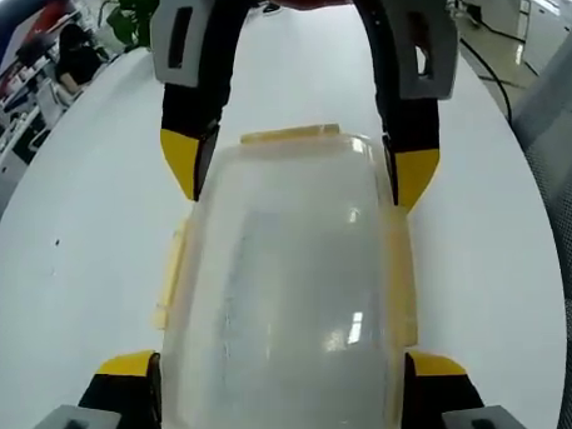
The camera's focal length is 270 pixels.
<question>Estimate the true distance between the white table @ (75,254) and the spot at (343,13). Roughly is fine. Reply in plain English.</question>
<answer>Best guess: 0.68m.</answer>
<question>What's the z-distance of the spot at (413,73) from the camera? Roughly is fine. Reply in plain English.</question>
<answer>0.08m from the camera.</answer>
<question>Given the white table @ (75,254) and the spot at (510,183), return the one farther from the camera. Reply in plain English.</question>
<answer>The white table @ (75,254) lies farther out.</answer>
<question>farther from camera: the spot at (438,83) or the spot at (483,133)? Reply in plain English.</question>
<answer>The spot at (483,133) is deeper.</answer>
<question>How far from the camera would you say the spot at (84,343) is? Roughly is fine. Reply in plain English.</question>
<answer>It's 0.20m away.</answer>
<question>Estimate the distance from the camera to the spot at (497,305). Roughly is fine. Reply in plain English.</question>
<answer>Somewhere near 0.13m.</answer>
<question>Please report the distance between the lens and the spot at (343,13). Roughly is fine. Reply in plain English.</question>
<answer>The depth is 0.46m.</answer>
